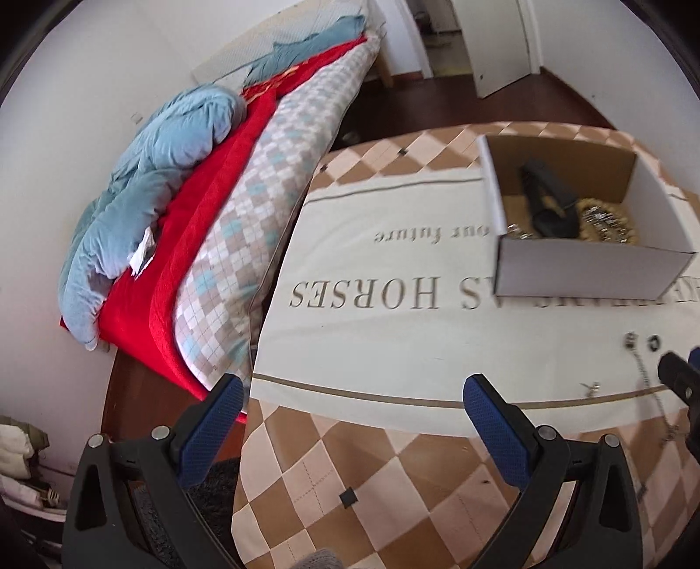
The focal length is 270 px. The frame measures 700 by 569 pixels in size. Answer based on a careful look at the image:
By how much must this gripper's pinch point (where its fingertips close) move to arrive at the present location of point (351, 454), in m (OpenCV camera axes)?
(0.000, 0.082, 0.045)

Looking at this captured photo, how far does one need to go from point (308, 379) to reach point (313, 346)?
0.098ft

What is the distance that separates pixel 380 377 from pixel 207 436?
144 millimetres

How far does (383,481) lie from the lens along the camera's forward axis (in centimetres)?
15.7

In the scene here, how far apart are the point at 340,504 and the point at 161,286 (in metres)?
0.337

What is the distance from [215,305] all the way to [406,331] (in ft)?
0.801

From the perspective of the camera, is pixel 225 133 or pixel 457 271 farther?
pixel 225 133

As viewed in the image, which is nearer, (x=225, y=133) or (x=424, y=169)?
(x=424, y=169)

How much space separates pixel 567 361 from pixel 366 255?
203 mm

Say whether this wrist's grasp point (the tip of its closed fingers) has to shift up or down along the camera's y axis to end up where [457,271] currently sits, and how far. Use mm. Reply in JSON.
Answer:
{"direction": "up", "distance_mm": 56}

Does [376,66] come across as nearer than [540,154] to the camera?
No

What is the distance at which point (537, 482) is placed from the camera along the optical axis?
0.043 meters

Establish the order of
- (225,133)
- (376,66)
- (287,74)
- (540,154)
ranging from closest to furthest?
(540,154), (225,133), (287,74), (376,66)

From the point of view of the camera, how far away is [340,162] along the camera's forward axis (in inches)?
14.37

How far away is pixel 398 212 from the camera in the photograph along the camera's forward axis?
0.888 feet

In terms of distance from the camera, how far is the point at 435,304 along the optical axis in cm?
20.9

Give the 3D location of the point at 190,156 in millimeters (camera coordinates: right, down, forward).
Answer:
(-405, -353, 517)

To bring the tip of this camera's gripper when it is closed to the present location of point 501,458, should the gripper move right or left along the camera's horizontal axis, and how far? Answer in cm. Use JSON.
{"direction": "right", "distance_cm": 5.1}

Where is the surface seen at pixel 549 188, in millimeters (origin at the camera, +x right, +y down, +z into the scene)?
(156, -86, 157)

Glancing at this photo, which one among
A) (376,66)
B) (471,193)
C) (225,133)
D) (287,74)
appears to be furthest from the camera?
(376,66)

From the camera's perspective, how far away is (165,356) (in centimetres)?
30.0

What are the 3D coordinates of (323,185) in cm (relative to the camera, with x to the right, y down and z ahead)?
(-4.0, -15.5, 34.9)

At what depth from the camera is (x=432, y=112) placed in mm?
1177

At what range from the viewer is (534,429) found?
65mm

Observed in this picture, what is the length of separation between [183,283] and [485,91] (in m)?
1.719

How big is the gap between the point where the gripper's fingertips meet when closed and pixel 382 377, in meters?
0.075

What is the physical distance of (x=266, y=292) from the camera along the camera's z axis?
382 mm
